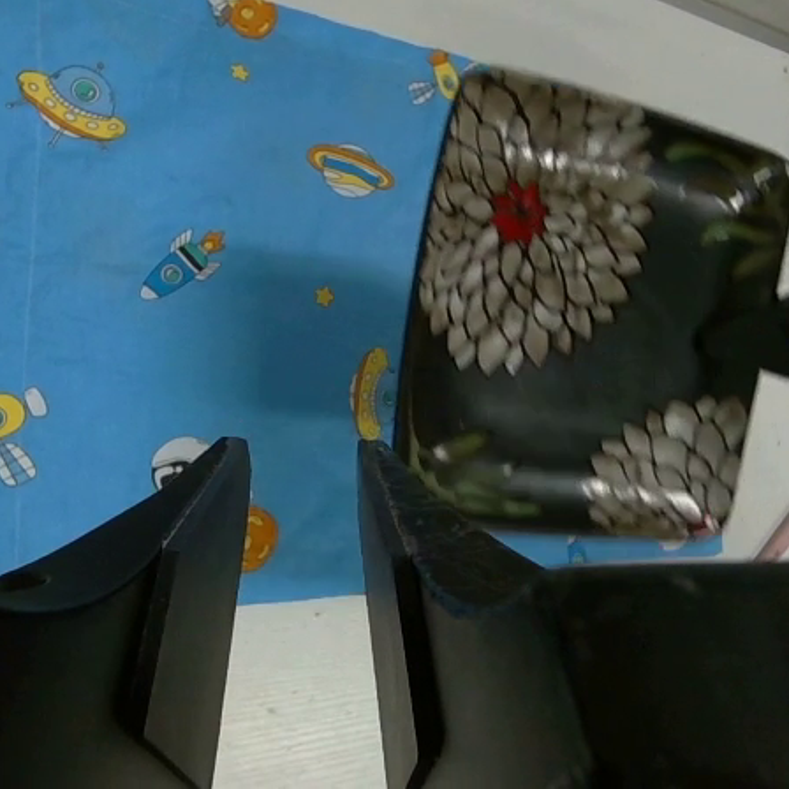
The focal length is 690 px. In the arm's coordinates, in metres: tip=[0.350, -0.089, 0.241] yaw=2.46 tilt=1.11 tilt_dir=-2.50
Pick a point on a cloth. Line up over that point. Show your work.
Cloth: at (201, 168)
Going straight down, the gripper lands at: (119, 476)
Gap right in the image ≈ 0.036 m
Gap up in the image ≈ 0.170 m
Image right, in the arm's axes = (cos(yaw), sin(yaw)) = (cos(2.46), sin(2.46)) = (-0.777, 0.630)
Image up, in the arm's axes = (-sin(yaw), cos(yaw)) = (-0.630, -0.777)
Move = gap right × image right + gap up × image up = 0.036 × (-0.777, 0.630) + 0.170 × (-0.630, -0.777) = (-0.135, -0.109) m
Goal = tip + move = (0.350, -0.089) + (-0.135, -0.109) = (0.215, -0.198) m
Length of the move = √((-0.135)² + (-0.109)²) = 0.174 m
Lined up to begin with (within 0.02 m)? 0.174 ≥ 0.02, so no
